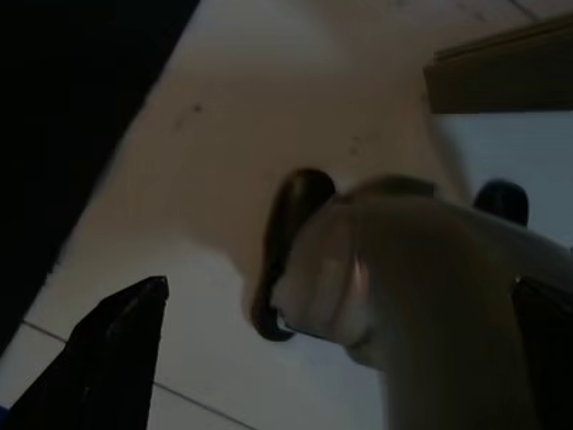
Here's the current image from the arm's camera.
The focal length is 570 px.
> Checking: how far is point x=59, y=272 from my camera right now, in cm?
54.3cm
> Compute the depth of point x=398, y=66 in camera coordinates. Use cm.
58.7cm
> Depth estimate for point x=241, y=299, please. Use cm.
58.1cm
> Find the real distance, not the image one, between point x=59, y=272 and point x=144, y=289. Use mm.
481mm
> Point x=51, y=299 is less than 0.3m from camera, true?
No
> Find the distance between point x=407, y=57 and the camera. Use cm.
58.8cm
